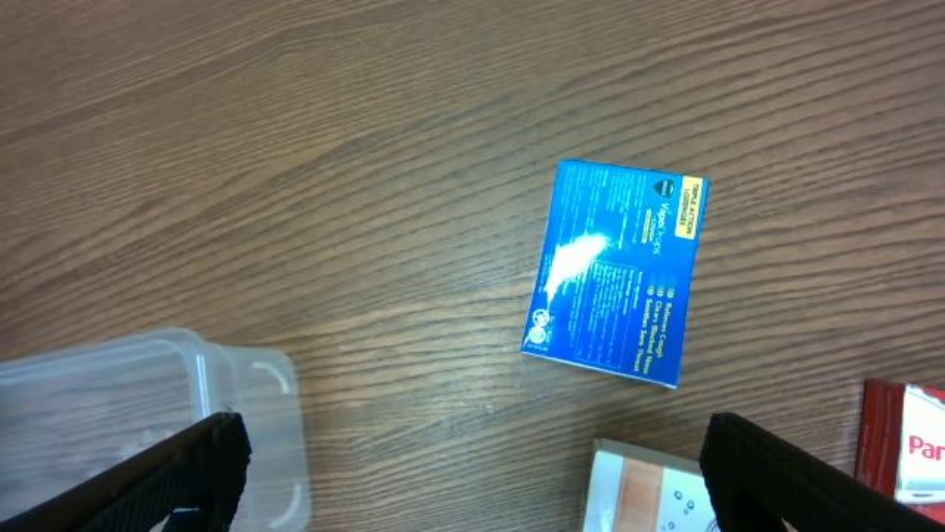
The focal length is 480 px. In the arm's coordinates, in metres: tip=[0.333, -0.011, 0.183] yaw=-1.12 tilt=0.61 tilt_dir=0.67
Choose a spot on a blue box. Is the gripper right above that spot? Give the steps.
Blue box: pixel (617, 274)
Spot straight below the gripper: (518, 376)
Offset right in the image ≈ 0.057 m
Offset up in the image ≈ 0.057 m
Image right, in the arm's axes = (cos(yaw), sin(yaw)) = (cos(-1.12), sin(-1.12)) = (0.436, -0.900)
Image up, in the arm's axes = (-sin(yaw), cos(yaw)) = (0.900, 0.436)
Move = offset right × image right + offset up × image up = 0.057 × (0.436, -0.900) + 0.057 × (0.900, 0.436) = (0.076, -0.026) m
Goal = tip + move = (0.333, -0.011) + (0.076, -0.026) = (0.409, -0.037) m
Distance to move = √(0.076² + (-0.026)²) = 0.080 m
Lined up (within 0.02 m)? 0.080 ≥ 0.02, so no
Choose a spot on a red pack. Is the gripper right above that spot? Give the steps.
Red pack: pixel (908, 442)
Spot straight below the gripper: (518, 376)
Offset right in the image ≈ 0.182 m
Offset up in the image ≈ -0.025 m
Image right, in the arm's axes = (cos(yaw), sin(yaw)) = (cos(-1.12), sin(-1.12)) = (0.436, -0.900)
Image up, in the arm's axes = (-sin(yaw), cos(yaw)) = (0.900, 0.436)
Move = offset right × image right + offset up × image up = 0.182 × (0.436, -0.900) + (-0.025) × (0.900, 0.436) = (0.057, -0.175) m
Goal = tip + move = (0.333, -0.011) + (0.057, -0.175) = (0.390, -0.186) m
Distance to move = √(0.057² + (-0.175)²) = 0.184 m
Lined up (within 0.02 m)? 0.184 ≥ 0.02, so no
